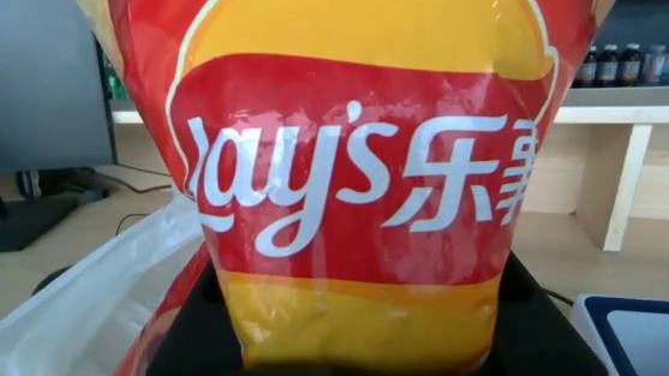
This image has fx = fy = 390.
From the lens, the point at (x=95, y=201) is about 27 inches away.
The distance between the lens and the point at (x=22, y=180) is 28 inches.
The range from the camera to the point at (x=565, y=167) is 21 inches.
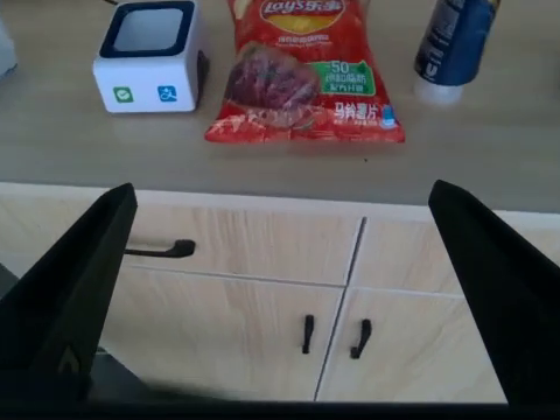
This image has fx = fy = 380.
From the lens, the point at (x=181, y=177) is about 12 inches away.
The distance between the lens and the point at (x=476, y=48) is 13 inches.
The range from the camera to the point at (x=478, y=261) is 4 inches.
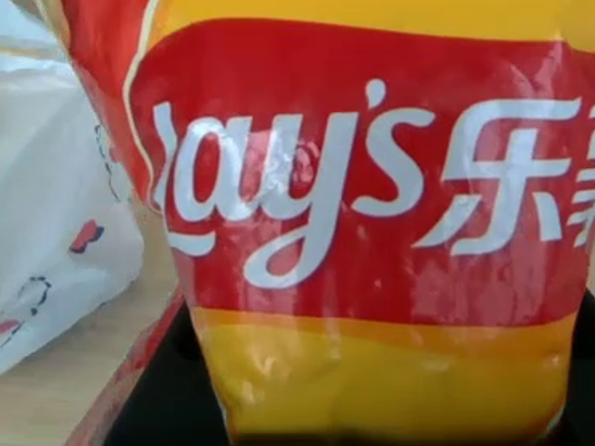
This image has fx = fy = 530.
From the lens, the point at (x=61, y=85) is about 15 inches away.
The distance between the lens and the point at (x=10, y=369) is 12 inches.
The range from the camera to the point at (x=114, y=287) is 14 inches.
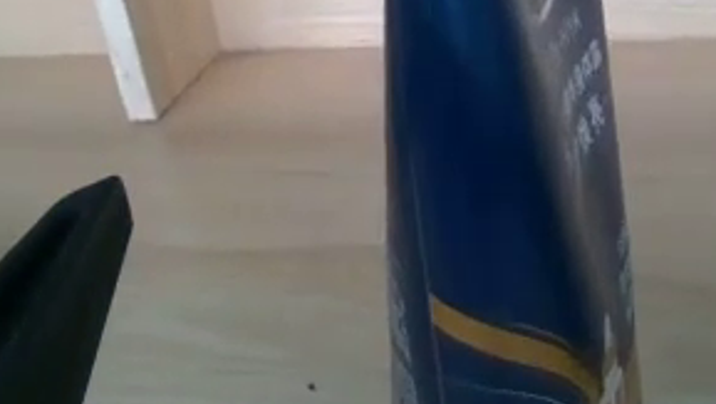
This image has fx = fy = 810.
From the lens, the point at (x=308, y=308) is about 11 inches away.
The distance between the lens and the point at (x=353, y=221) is 12 inches.
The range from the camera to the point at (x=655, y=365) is 9 inches.
